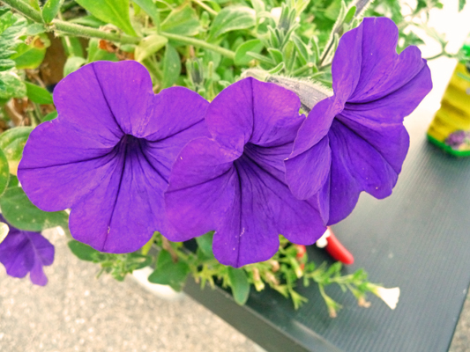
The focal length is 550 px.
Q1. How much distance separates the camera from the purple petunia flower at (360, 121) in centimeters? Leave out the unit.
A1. 18.3

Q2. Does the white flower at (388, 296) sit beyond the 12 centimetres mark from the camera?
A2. yes

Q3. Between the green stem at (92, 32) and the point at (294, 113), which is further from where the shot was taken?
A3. green stem at (92, 32)

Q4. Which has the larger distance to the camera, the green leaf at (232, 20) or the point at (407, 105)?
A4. green leaf at (232, 20)

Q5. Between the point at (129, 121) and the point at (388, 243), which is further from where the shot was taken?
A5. point at (388, 243)

